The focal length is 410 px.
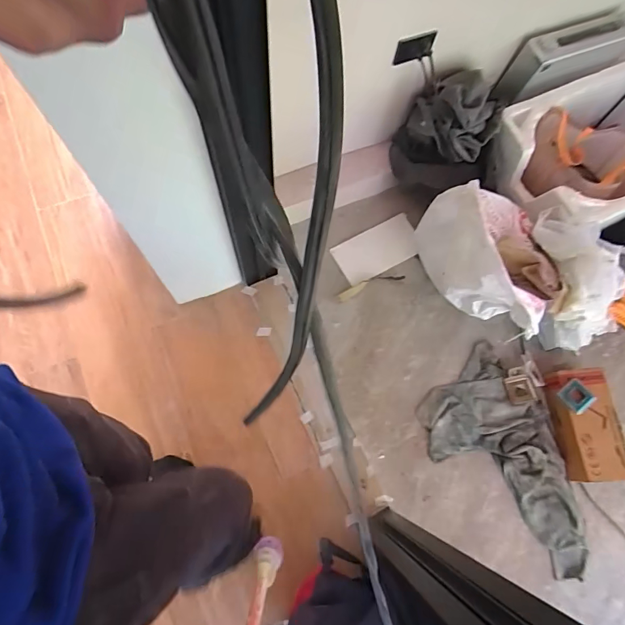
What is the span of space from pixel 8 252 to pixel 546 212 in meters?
1.646

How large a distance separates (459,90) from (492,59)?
30.3 cm

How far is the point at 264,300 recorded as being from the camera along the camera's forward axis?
50.66 inches

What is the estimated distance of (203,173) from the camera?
82.4 cm

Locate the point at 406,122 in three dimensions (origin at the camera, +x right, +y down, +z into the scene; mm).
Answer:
(315, -632, 1381)

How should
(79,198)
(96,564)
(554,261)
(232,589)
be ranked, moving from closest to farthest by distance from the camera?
1. (96,564)
2. (232,589)
3. (554,261)
4. (79,198)

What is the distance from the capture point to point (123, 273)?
1.312m

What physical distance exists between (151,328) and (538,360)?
1302mm

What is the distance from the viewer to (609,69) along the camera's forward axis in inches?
53.46

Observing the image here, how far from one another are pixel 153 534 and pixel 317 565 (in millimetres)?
762

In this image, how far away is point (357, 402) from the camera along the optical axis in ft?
4.494

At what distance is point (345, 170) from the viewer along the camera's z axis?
5.040 ft

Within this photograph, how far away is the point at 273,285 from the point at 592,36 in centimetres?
126.5

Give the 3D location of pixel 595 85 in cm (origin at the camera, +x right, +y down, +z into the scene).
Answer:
(94.6, -75.8, 138.4)

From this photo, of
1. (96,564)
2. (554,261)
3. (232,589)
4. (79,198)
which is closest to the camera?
(96,564)

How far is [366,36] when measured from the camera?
3.560 feet

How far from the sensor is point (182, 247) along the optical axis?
1.080 metres

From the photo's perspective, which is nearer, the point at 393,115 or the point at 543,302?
the point at 543,302

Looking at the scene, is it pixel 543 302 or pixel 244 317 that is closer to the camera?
pixel 543 302

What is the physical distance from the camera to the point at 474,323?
4.777 ft

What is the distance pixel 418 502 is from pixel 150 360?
930mm

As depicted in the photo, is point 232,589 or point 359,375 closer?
point 232,589

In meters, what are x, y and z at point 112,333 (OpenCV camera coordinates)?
(-0.602, 0.064, 1.249)
